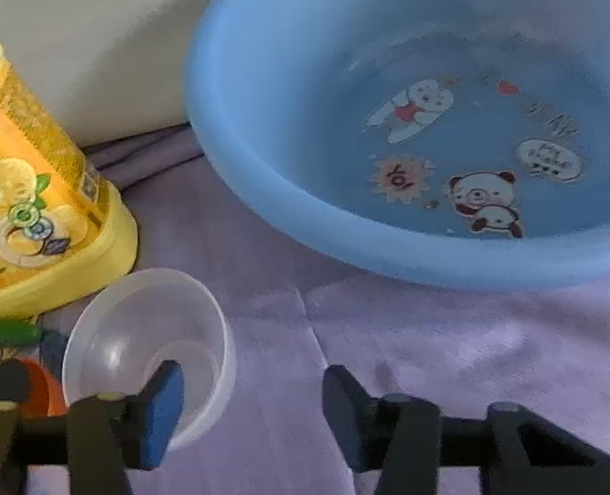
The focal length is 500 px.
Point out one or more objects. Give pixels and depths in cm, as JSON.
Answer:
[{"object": "purple flowered cloth", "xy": [533, 349], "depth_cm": 20.4}, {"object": "blue basin", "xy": [466, 95], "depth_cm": 28.8}]

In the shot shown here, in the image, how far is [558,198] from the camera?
0.777ft

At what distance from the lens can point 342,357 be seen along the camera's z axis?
0.229m

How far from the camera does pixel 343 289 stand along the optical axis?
0.816 feet

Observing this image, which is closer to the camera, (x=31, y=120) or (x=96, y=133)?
(x=31, y=120)

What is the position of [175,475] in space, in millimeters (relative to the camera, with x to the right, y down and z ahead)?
(-61, 111, 217)

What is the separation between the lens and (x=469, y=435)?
0.287 ft

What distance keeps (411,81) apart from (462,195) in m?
0.096

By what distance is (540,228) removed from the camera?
231 millimetres

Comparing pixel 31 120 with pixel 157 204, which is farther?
pixel 157 204

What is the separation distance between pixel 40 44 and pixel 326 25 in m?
0.199

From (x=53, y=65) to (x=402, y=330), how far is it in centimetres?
28.8

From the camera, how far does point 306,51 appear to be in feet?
0.947

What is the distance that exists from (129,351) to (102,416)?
0.174 m

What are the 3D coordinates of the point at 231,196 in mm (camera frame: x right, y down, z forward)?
(-45, -32, 306)

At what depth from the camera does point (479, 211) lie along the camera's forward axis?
0.808ft

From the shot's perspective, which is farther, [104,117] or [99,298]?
[104,117]

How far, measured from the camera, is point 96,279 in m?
0.287
